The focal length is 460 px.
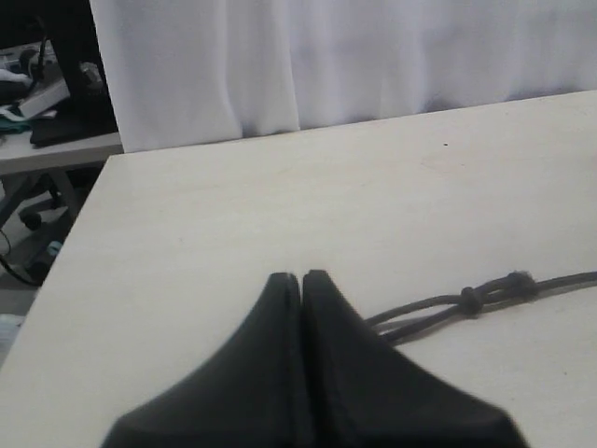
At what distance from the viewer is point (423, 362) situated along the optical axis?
0.329 meters

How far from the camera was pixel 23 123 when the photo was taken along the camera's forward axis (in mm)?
777

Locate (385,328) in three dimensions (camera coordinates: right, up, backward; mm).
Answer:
(69, -97, -357)

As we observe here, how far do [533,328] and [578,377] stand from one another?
4.5 cm

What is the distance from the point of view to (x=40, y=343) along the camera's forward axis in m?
0.382

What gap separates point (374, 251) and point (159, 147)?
376 mm

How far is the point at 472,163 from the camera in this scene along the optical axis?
21.73 inches

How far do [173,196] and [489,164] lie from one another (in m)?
0.379

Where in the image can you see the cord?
[471, 299]

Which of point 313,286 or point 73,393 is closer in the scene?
point 313,286

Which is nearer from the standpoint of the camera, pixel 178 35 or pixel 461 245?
pixel 461 245

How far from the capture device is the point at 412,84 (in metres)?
0.668

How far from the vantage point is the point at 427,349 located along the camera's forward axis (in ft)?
1.108

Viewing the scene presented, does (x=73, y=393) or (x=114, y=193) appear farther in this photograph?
(x=114, y=193)

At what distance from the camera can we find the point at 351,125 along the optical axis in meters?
0.678

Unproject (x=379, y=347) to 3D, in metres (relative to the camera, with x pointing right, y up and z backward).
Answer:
(0.014, -0.024, -0.077)

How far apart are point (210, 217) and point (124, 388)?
21.2 cm

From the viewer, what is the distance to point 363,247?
44.2 cm
